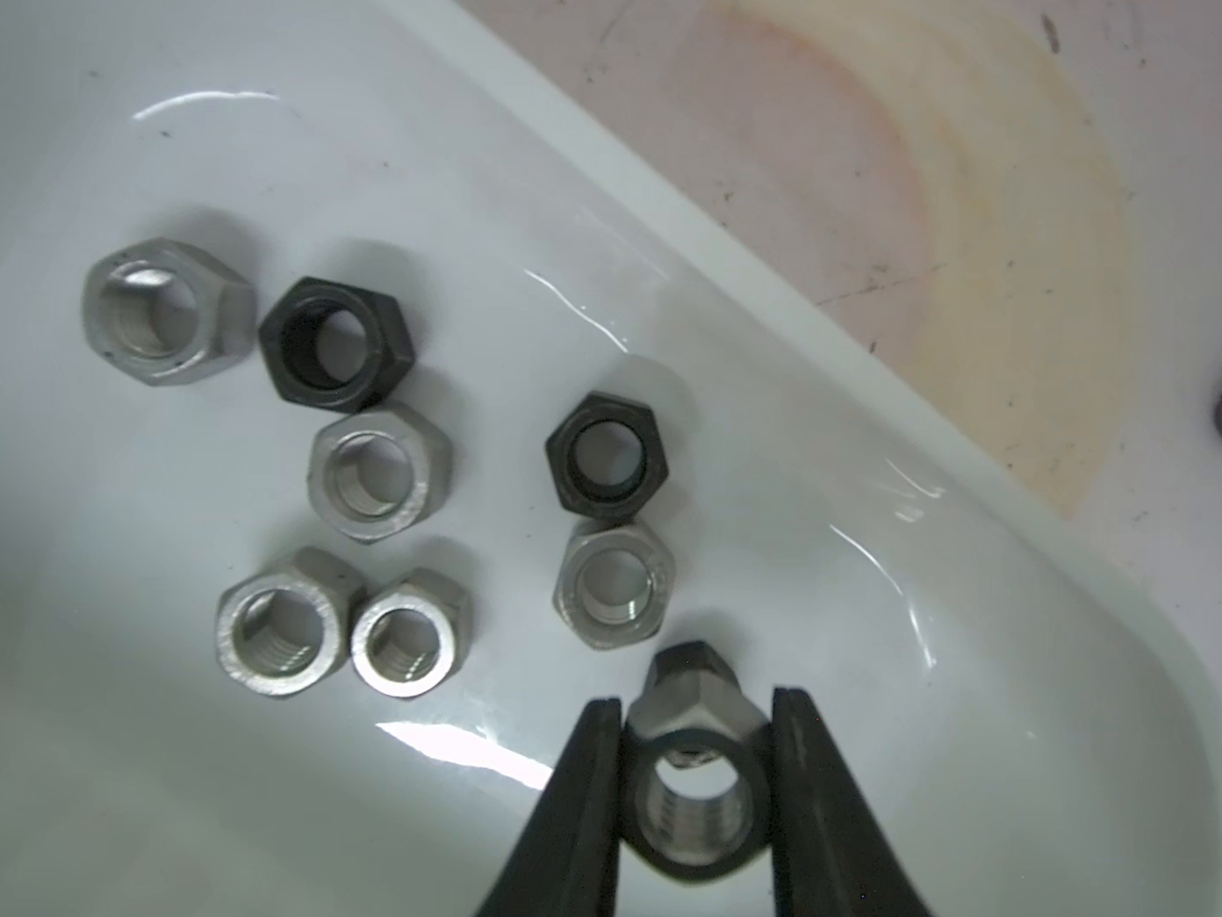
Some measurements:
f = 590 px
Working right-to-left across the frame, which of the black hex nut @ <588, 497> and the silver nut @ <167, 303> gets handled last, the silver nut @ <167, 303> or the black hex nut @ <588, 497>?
The silver nut.
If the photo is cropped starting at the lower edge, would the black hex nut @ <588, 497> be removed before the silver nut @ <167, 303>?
Yes.
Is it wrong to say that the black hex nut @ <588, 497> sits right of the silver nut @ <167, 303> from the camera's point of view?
No.
